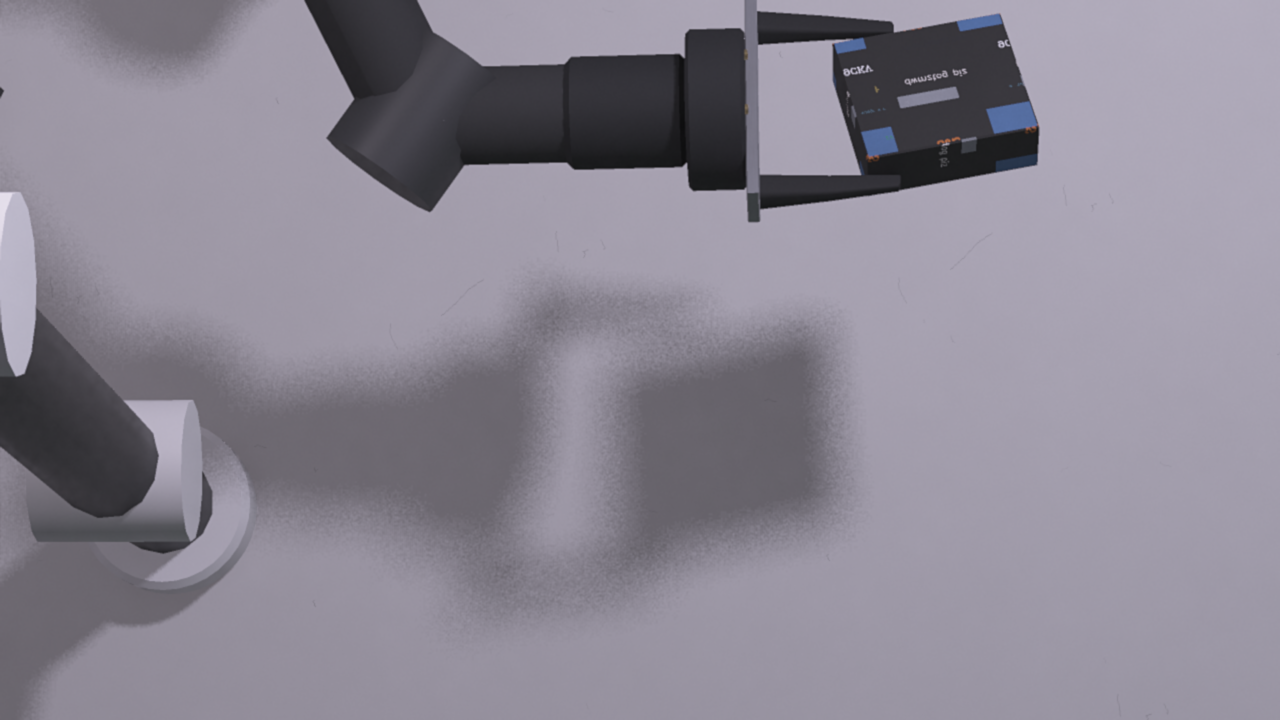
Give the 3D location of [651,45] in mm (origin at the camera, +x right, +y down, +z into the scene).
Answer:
(6, -173, 2025)

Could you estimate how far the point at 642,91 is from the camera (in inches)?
67.60

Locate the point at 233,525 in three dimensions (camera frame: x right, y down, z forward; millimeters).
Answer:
(-217, 88, 1957)

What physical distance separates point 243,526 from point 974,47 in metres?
0.492

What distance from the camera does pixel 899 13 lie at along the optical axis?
2023 mm

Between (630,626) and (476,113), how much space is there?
37.1 centimetres

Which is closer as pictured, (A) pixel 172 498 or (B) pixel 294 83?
(A) pixel 172 498

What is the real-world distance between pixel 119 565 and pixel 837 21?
49.9cm

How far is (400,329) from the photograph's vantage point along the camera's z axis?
2006mm

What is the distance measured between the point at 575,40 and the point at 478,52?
5.4 centimetres

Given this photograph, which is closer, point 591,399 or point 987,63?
point 987,63

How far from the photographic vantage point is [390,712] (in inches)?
77.77

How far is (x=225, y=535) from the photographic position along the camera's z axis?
1957 mm

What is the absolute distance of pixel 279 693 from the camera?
1.979m

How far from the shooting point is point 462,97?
1722mm

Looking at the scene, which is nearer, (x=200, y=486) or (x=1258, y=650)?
(x=200, y=486)

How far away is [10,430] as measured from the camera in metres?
1.543

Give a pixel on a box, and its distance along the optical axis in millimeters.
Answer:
(936, 102), 1718 millimeters
